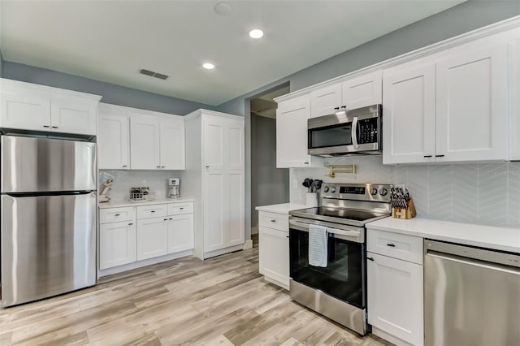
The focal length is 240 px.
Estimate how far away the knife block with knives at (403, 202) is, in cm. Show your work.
Edges: (403, 185), (403, 219)
Physical span ≈ 31.0 cm
Span in the image = 219 − 185 = 34 px
Distance from the camera = focal length × physical span / span in the image = 240 × 31.0 / 34 = 218.8 cm
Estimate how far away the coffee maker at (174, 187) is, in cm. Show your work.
Edges: (174, 177), (173, 198)
Physical span ≈ 36.6 cm
Span in the image = √((174 − 173)² + (198 − 177)²) = 21 px
Distance from the camera = focal length × physical span / span in the image = 240 × 36.6 / 21 = 418.3 cm
